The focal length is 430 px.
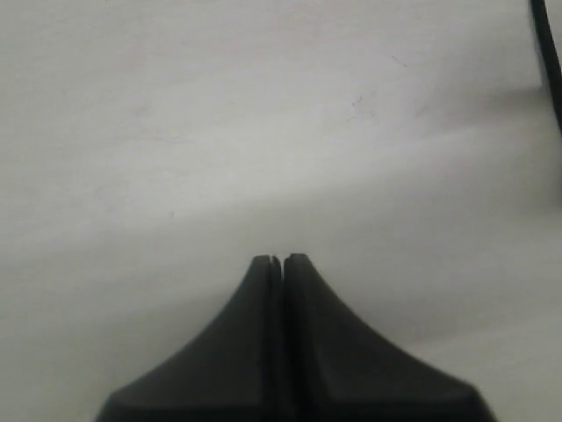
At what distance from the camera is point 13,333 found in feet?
0.889

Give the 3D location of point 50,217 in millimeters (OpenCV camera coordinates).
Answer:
(-142, 16, 271)

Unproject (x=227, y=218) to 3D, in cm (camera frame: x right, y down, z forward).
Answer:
(-3.2, 1.7, 27.0)

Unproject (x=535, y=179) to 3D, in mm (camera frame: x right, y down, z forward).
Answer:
(157, -7, 268)

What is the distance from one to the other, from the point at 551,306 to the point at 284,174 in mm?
182

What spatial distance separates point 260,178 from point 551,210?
18.0 centimetres

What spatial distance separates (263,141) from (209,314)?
4.46 inches

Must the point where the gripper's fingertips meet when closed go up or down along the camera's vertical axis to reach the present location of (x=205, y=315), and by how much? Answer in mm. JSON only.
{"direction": "down", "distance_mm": 45}

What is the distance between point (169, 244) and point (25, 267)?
0.295 feet

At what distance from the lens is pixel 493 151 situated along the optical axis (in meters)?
0.269

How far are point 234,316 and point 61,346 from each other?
0.237 meters

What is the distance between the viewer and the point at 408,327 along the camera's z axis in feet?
0.883

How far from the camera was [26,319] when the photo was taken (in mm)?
271

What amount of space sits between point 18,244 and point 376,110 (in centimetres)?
23.8

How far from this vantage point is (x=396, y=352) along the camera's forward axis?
69 mm

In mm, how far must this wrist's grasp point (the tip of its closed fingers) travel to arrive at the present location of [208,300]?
162

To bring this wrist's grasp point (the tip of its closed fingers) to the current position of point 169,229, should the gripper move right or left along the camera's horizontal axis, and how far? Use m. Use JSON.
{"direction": "left", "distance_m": 0.070}

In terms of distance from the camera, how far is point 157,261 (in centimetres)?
27.1

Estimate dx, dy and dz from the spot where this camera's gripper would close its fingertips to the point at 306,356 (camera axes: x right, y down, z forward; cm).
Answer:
(0.3, -0.5, -5.0)

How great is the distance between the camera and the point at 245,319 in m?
0.082

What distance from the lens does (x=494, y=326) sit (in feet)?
0.881

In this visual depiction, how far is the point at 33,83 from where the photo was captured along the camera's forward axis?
0.271 meters
